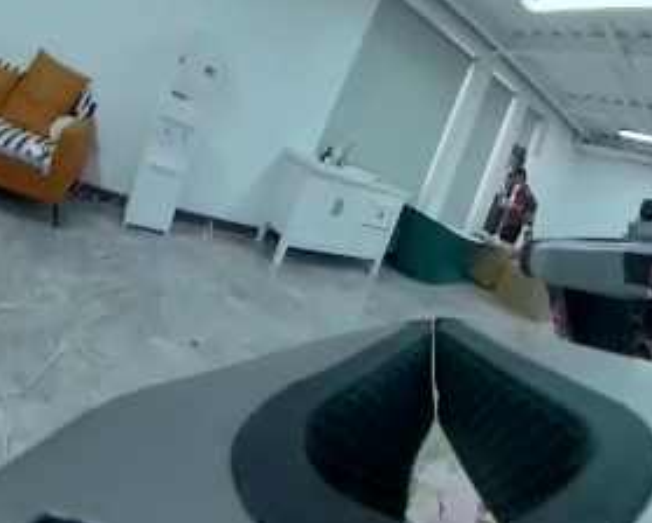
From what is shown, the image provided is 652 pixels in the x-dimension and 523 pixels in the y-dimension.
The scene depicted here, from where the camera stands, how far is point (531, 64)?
335.5 centimetres

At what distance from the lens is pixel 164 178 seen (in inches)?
89.30

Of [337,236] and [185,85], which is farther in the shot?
[337,236]

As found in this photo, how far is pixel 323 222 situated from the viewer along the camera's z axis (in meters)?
2.736

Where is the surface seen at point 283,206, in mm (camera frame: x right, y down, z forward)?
(-326, -406, 2724)

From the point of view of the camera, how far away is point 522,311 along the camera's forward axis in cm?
341.3

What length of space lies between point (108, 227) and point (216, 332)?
1066mm

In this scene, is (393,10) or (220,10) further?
(393,10)

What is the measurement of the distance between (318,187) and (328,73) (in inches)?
40.68

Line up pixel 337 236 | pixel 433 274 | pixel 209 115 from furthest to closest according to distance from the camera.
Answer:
pixel 433 274, pixel 337 236, pixel 209 115

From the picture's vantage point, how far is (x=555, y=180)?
15.365 ft

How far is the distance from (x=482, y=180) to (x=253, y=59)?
3.340 metres

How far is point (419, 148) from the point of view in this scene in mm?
3572

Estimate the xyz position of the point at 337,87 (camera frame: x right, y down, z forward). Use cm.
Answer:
(4.4, -147.5, 279.4)

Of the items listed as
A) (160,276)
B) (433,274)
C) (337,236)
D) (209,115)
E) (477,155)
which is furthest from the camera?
(477,155)

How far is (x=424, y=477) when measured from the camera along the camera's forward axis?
1220 mm

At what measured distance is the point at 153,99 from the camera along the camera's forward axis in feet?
7.482

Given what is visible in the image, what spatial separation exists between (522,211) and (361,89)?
2714 millimetres

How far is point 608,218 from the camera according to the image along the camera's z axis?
160.86 inches

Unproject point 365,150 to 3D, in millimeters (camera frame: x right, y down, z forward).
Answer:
(353, -1053, 3256)

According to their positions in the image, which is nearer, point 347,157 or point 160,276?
point 160,276

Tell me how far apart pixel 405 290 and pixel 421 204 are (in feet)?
4.292

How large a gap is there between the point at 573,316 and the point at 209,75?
246.6 centimetres
